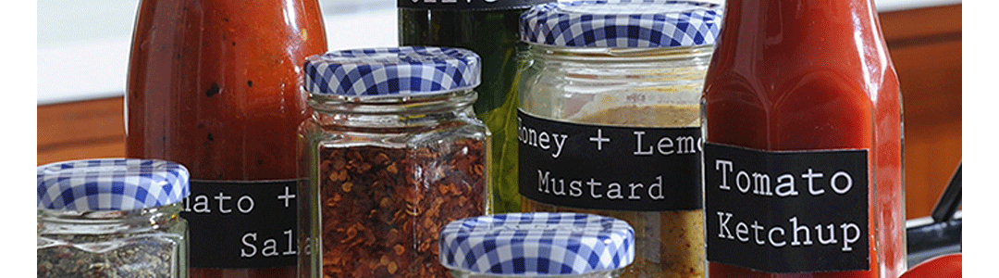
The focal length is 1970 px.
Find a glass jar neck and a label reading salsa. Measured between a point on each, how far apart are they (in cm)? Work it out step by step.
Glass jar neck: pixel (621, 54), depth ≈ 69.4 cm
Label reading salsa: pixel (241, 223), depth ≈ 72.0 cm
Gap in the image plane ≈ 15.0 cm
Depth gap = 72.0 − 69.4 = 2.6 cm
Total distance = √(gap in the image plane² + depth gap²) = √(15.0² + 2.6²) = 15.2 cm
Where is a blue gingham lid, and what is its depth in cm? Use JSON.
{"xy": [391, 72], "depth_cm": 65.1}
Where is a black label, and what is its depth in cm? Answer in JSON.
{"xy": [609, 165], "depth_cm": 69.2}
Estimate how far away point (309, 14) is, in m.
0.754
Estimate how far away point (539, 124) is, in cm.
70.9
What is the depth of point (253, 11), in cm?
73.2
